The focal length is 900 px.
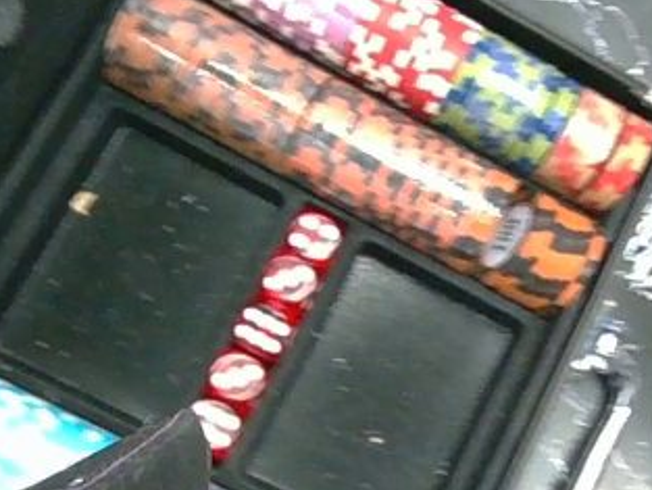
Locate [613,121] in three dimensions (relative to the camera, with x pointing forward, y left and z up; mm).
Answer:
(316, -103, 44)

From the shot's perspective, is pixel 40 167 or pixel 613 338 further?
pixel 613 338

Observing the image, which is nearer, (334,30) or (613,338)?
(334,30)

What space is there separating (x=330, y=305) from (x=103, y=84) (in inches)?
4.26

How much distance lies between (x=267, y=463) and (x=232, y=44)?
14.5 centimetres

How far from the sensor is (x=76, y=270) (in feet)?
1.114

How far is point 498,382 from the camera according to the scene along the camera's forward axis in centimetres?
32.4

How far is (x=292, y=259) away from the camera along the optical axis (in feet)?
1.058

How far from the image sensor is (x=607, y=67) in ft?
1.090

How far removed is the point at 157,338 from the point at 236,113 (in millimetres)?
86

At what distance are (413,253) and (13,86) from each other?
5.57 inches

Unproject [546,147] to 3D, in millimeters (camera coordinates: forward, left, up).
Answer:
(317, -79, 35)

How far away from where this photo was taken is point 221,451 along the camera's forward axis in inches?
12.14

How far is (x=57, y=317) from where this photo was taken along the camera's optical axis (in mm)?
336

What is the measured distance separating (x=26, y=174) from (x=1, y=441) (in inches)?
3.37

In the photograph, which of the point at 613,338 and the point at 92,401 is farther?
the point at 613,338

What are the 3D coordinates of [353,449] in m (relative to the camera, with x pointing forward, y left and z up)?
(0.329, -0.011, -0.075)

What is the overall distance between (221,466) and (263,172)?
0.338 feet

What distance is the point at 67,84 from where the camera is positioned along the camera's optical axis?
0.317m

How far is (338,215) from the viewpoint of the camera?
12.88 inches

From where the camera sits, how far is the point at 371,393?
13.13 inches
